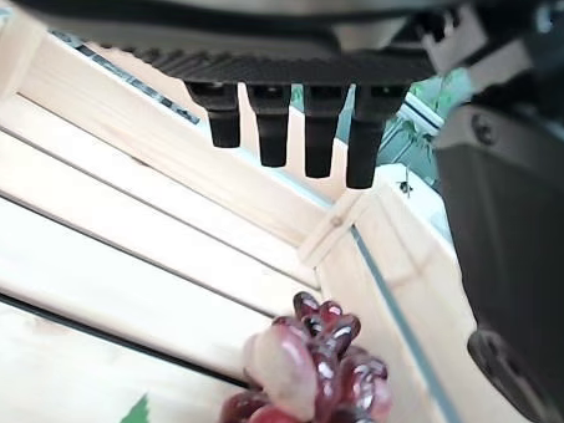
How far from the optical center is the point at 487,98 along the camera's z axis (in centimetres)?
6.3

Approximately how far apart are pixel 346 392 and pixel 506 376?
0.423 feet

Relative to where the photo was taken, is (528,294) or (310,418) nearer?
(528,294)

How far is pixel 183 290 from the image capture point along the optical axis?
28.1 centimetres

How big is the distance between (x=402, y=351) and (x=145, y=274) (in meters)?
0.200

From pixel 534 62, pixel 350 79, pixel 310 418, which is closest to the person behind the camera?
pixel 534 62

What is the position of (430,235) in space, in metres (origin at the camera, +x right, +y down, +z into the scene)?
(0.129, 0.021, 0.325)

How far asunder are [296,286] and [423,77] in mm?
342

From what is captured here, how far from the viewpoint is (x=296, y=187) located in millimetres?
439

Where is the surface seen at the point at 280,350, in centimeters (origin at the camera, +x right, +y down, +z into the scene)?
(0.0, 6.9, 19.1)

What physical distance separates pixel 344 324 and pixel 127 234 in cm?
18.4

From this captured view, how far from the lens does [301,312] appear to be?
0.255m

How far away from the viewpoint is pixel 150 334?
24.5 cm

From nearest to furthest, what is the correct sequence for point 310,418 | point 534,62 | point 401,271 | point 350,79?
1. point 534,62
2. point 350,79
3. point 310,418
4. point 401,271

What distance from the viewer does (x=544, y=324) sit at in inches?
2.75

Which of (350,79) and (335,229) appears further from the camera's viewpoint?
(335,229)

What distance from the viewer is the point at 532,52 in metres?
0.058

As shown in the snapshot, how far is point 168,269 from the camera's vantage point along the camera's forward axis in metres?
0.303

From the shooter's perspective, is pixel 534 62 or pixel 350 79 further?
pixel 350 79

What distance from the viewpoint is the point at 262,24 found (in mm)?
57

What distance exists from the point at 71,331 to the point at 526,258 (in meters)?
0.230

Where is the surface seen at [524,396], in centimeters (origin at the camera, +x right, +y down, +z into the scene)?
(5.2, 3.9, 8.1)

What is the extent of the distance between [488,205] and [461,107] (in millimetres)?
19
